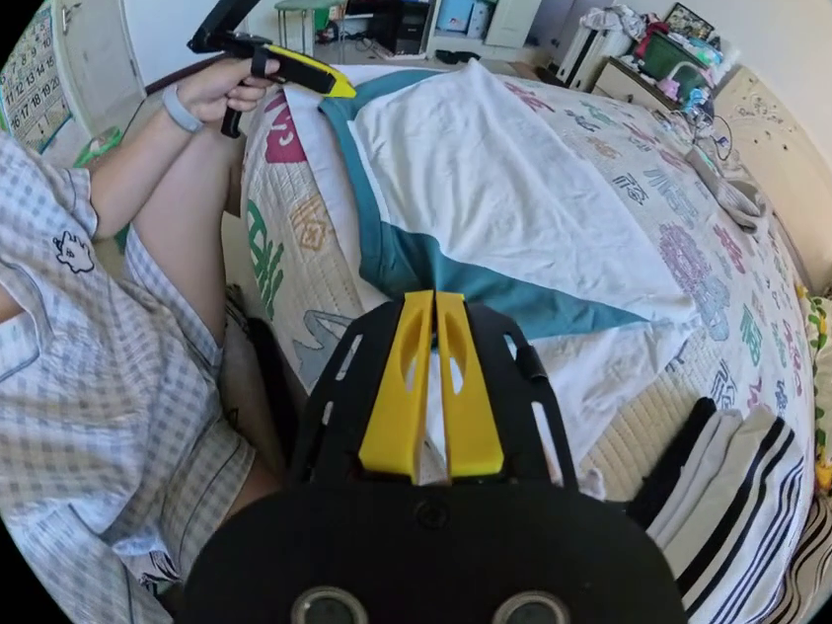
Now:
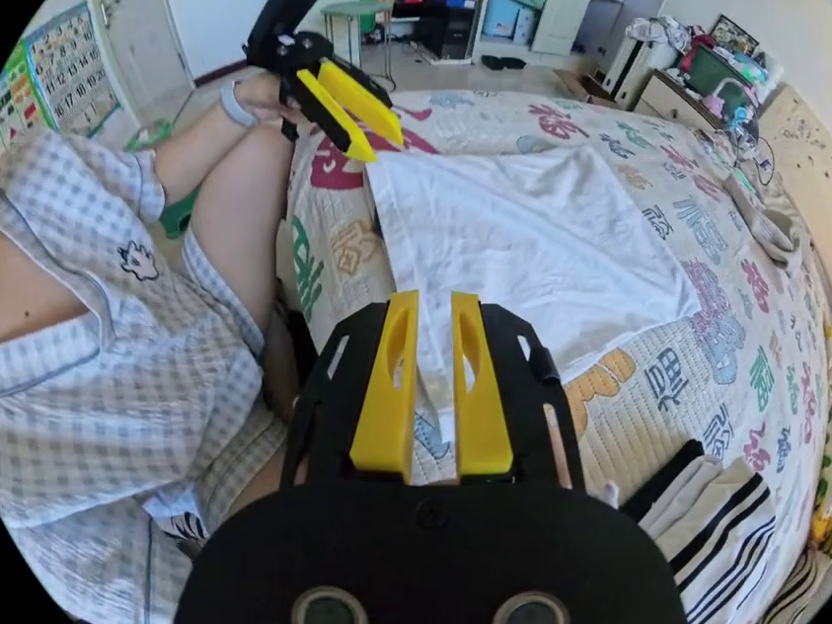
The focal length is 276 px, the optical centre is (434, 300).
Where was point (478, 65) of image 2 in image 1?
[432, 60]
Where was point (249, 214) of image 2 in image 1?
[199, 207]
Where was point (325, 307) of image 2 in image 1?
[287, 294]
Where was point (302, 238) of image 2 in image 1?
[258, 223]
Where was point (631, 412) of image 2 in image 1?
[638, 376]
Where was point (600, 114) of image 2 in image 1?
[562, 93]
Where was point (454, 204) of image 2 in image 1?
[428, 168]
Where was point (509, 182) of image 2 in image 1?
[484, 147]
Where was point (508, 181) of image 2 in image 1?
[483, 146]
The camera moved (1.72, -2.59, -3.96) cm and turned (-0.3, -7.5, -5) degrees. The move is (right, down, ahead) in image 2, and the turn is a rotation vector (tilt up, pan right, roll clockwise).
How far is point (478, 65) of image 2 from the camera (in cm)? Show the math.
Match in image 1: (432, 60)
Lens distortion: too large to triangulate
Depth by eye ~ 161.2 cm
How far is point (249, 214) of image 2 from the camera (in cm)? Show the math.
Match in image 1: (199, 207)
Lens distortion: too large to triangulate
Depth by eye ~ 40.3 cm
